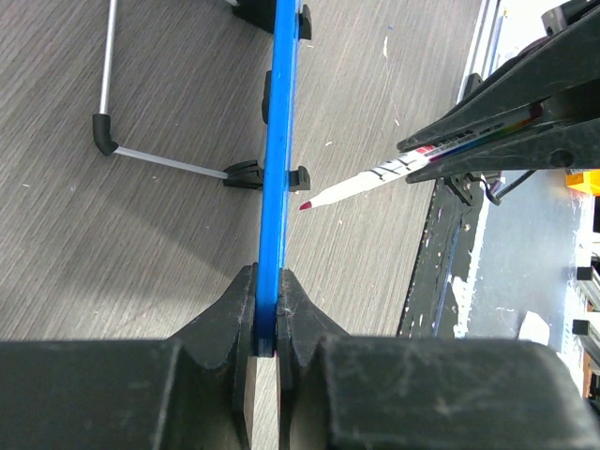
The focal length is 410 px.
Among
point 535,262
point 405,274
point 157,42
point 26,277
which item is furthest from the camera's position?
point 535,262

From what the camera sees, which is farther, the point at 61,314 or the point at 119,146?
the point at 119,146

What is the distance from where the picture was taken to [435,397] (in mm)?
33

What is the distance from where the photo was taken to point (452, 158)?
0.209 metres

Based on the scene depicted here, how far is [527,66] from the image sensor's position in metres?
0.167

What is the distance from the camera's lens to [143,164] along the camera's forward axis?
0.889 ft

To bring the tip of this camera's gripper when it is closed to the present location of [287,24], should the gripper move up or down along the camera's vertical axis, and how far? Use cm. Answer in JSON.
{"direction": "up", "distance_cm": 7.9}

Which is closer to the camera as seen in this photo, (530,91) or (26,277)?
(530,91)

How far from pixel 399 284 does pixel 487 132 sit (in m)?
0.274

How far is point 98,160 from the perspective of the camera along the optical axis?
0.251 m

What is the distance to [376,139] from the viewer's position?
45.1cm

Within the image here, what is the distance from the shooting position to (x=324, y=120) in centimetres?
39.8

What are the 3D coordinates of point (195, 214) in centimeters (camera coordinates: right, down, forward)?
(-7.7, -0.8, 29.4)

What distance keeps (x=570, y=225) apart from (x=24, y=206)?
0.962m

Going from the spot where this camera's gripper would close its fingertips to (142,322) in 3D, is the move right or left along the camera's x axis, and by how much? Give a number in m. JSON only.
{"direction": "left", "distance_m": 0.091}

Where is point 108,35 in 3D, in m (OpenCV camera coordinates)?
(-0.128, -0.127, 0.261)

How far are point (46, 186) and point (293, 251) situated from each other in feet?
0.649

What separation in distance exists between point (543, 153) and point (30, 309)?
270 millimetres

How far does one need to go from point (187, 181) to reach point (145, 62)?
88 millimetres

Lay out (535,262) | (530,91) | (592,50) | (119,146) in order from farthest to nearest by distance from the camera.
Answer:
(535,262) > (119,146) > (530,91) > (592,50)

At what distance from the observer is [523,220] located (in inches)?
27.55

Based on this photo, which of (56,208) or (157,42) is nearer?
(56,208)

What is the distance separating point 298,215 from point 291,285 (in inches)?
9.65

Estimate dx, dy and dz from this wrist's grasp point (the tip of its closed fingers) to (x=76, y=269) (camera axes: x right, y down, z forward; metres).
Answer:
(-0.123, 0.008, 0.087)

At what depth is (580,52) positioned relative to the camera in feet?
0.490

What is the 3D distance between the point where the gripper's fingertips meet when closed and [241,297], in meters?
0.041

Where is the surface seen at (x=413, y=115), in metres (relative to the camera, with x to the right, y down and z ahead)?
(0.138, -0.134, 0.508)
